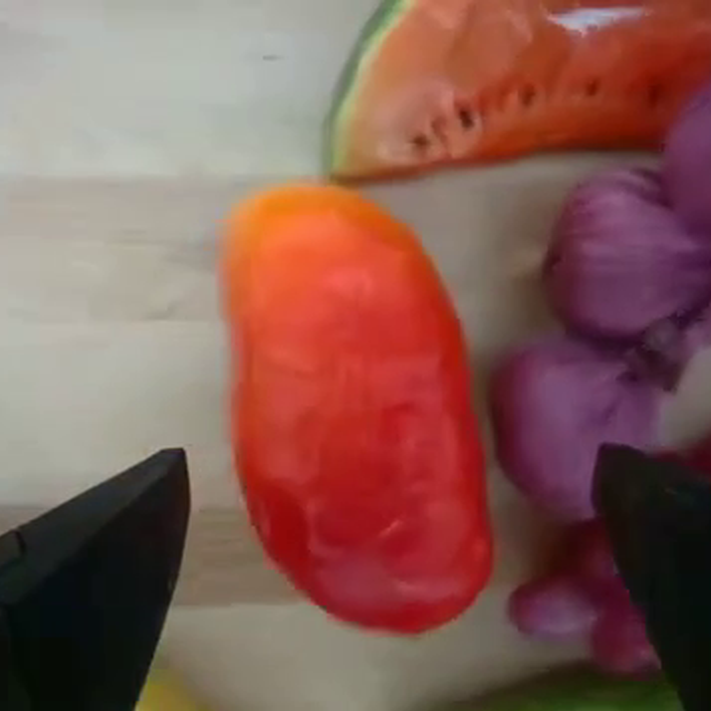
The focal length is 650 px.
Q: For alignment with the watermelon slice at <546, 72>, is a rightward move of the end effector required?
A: Yes.
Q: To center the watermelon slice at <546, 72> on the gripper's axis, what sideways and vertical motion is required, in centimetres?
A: It's 5.0 centimetres right and 7.1 centimetres up.
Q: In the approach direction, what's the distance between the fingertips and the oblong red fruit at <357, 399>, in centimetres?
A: Something like 4.4 centimetres.
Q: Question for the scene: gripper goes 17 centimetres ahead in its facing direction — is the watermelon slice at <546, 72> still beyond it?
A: No.
